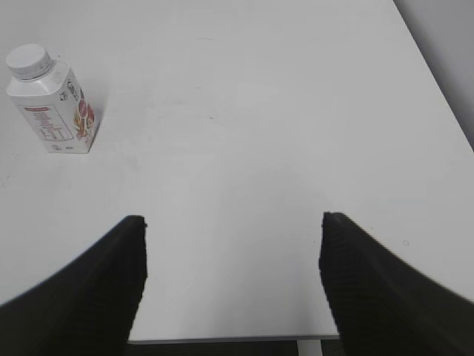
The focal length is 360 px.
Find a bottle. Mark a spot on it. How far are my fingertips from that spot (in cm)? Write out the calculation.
Where the fingertips would meet: pixel (235, 240), depth ~ 12.1 cm
Bottle: pixel (57, 111), depth ~ 39.0 cm
Forward = object depth - fingertip depth = 39.0 - 12.1 = 26.9 cm
Right of the fingertips ~ -19.2 cm
Down from the fingertips ~ -8.2 cm
Total distance = sqrt(forward**2 + right**2 + down**2) = sqrt(26.9**2 + (-19.2)**2 + (-8.2)**2) = 34.1 cm
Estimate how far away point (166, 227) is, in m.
0.39
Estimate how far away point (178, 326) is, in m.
0.33
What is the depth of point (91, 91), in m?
0.52
